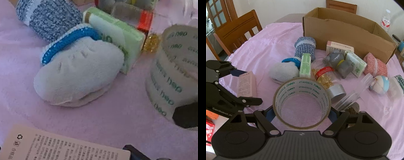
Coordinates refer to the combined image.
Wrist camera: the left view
From where the picture was taken, the point at x=84, y=158 is about 12.4 cm away.
The range from the camera to the point at x=54, y=112 is 18.5 cm.
Of the point at x=21, y=80 and the point at x=197, y=111, the one nearer the lens is the point at x=197, y=111.
The depth of the point at x=1, y=104 is 18.2 cm.
The point at x=176, y=138 is at a depth of 18.7 cm.
The camera sees the point at x=171, y=47 at a depth of 20.2 cm.
